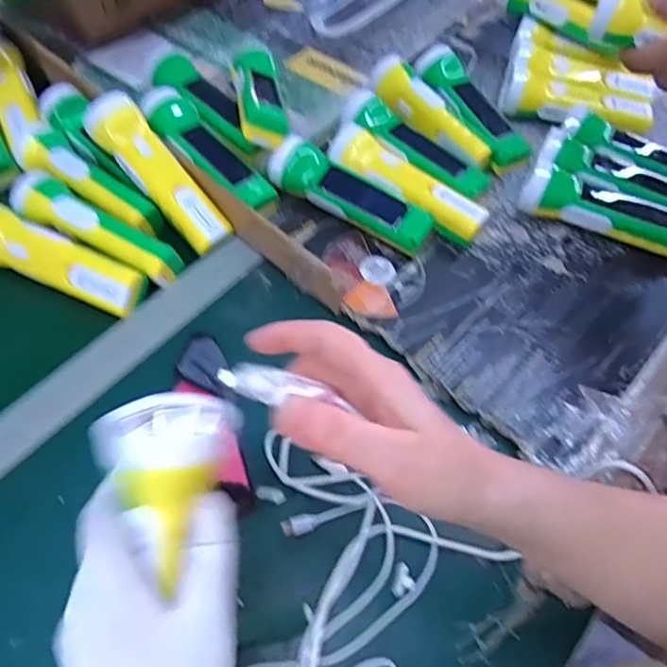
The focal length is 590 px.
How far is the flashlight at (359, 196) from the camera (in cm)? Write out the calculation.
Endpoints: (272, 153), (423, 244)
Actual size: about 17.1 cm
Apparent size = sqrt((423 - 272)^2 + (244 - 153)^2) = 176 px
Depth = focal length * actual size / apparent size = 590 * 17.1 / 176 = 57.3 cm
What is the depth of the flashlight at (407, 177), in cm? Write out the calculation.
Endpoints: (334, 137), (481, 228)
Actual size: about 17.2 cm
Apparent size = sqrt((481 - 334)^2 + (228 - 137)^2) = 173 px
Depth = focal length * actual size / apparent size = 590 * 17.2 / 173 = 58.7 cm
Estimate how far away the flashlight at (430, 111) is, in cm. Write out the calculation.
Endpoints: (376, 63), (482, 168)
Actual size: about 16.2 cm
Apparent size = sqrt((482 - 376)^2 + (168 - 63)^2) = 149 px
Depth = focal length * actual size / apparent size = 590 * 16.2 / 149 = 64.1 cm
